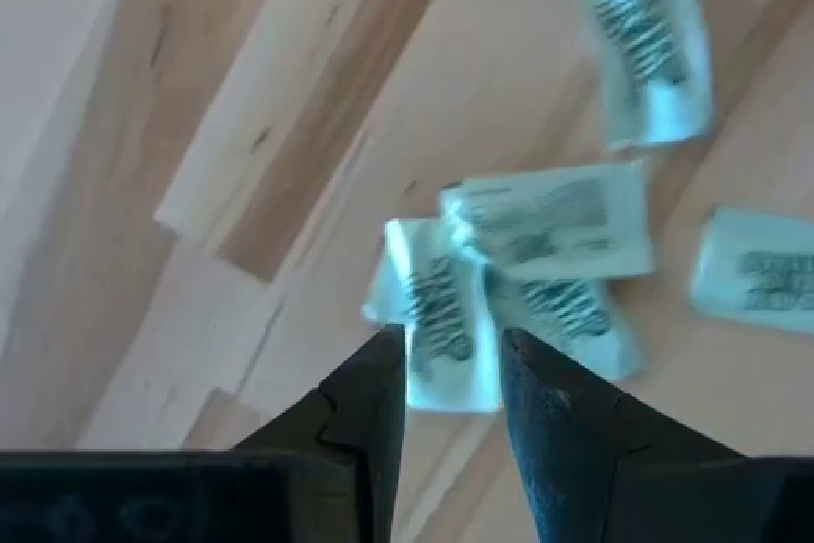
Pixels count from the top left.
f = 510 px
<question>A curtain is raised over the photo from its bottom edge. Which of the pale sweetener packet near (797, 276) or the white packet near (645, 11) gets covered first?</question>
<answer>The pale sweetener packet.</answer>
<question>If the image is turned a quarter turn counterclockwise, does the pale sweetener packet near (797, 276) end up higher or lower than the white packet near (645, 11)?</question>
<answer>Higher.</answer>
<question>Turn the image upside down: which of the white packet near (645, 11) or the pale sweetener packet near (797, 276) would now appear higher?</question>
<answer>The pale sweetener packet.</answer>
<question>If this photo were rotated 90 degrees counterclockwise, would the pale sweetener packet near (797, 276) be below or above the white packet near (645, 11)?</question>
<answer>Above.</answer>
